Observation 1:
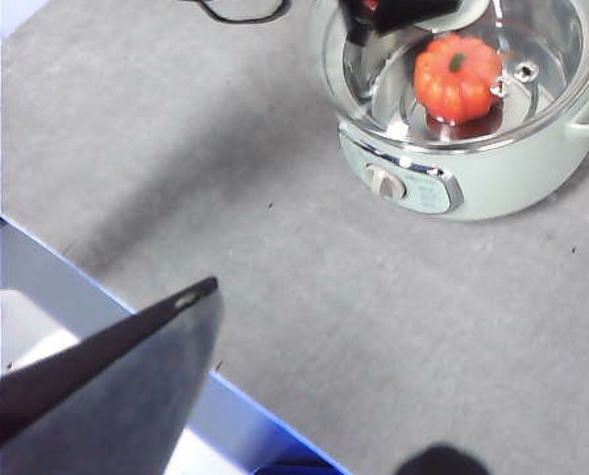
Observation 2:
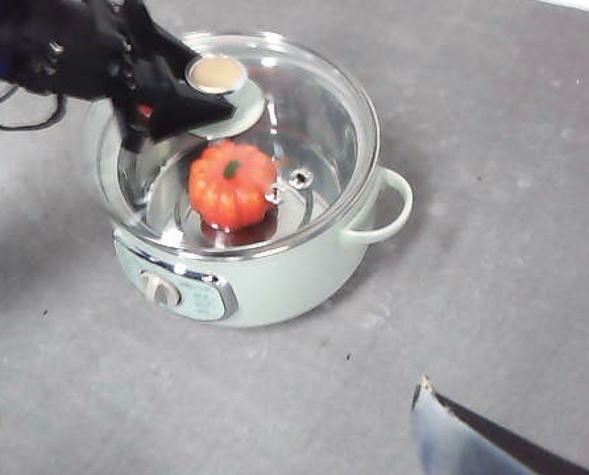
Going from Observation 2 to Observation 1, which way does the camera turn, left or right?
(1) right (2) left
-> (2)
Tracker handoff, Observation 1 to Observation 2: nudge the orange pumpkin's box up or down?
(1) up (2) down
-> (2)
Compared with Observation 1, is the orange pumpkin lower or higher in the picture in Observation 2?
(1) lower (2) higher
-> (1)
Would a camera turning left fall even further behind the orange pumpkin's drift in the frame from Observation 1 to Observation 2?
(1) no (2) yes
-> (1)
